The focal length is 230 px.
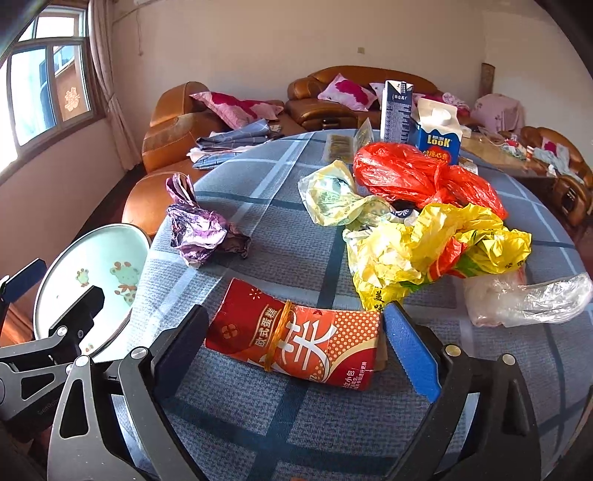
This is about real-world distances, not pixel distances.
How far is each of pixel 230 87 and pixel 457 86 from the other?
3.269 m

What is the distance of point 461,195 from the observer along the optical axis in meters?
0.157

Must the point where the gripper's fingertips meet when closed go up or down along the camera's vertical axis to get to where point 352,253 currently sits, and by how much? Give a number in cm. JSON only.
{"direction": "up", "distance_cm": 2.9}

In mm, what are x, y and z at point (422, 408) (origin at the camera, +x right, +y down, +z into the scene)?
(67, 87, 81)

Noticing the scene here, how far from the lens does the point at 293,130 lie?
1296mm

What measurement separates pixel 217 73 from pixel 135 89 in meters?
0.987

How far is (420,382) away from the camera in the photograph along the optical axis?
0.208 ft

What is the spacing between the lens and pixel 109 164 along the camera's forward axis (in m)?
1.678

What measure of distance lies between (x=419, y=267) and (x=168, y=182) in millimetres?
244

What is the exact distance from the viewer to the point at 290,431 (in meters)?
0.081

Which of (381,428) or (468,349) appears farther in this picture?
(468,349)

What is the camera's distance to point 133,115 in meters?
1.852

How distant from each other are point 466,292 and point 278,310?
0.122 m

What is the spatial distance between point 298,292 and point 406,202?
0.117 metres

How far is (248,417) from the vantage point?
0.087 metres

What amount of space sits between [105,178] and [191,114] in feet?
4.579

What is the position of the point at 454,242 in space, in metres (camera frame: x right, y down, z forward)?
(0.081, 0.000, 0.094)

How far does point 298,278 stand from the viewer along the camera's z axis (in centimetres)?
16.6

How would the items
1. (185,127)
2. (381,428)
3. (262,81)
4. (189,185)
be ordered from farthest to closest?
(262,81)
(185,127)
(189,185)
(381,428)

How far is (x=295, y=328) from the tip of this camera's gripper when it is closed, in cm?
1.9

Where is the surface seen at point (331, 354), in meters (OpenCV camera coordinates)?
(0.018, 0.053, 0.099)

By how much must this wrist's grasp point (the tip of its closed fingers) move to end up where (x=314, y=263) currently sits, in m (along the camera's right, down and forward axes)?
(0.015, -0.020, 0.047)

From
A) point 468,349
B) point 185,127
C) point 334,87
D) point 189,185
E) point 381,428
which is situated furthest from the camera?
point 334,87

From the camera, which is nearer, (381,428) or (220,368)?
(381,428)

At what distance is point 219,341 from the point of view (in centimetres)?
10.6

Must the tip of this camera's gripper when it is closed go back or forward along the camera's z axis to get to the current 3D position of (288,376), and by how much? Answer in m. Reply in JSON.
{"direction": "back", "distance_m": 0.025}

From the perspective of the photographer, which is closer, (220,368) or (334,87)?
(220,368)
